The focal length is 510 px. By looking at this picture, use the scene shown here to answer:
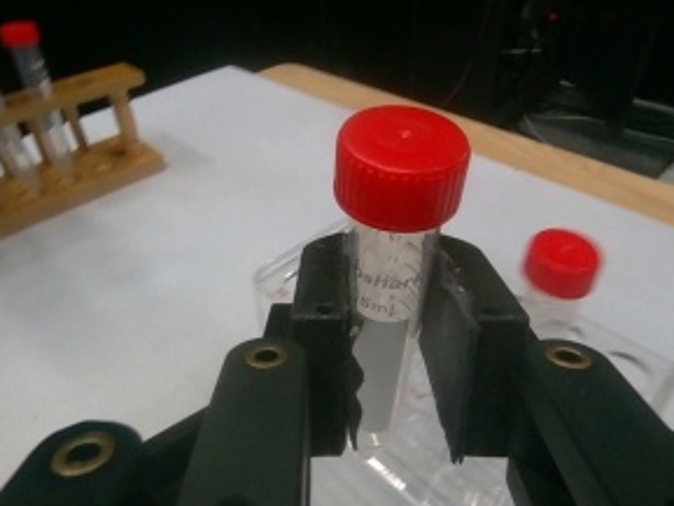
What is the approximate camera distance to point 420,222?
0.067 metres

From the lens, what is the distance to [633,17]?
1453mm

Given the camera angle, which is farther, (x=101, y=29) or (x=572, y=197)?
(x=101, y=29)

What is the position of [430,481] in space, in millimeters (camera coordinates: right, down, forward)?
(41, 100, 221)

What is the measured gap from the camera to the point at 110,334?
0.296 meters

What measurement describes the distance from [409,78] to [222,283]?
57.35 inches

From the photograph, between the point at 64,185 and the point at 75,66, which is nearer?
the point at 64,185

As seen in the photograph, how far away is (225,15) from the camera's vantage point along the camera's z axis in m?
1.327

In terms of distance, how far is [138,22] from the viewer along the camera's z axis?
1.142 m

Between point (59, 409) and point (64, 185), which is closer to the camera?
point (59, 409)

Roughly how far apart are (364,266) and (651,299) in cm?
29.7

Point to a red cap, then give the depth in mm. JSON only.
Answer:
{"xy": [402, 166], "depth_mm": 62}

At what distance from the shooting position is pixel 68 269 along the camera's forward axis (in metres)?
0.343

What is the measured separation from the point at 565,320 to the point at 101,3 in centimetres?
119.7

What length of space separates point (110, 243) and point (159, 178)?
91 mm

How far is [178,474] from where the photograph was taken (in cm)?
6.5

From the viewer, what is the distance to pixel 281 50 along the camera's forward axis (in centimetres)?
154.2

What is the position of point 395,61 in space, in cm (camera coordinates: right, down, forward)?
(18.7, -61.3, 161.9)
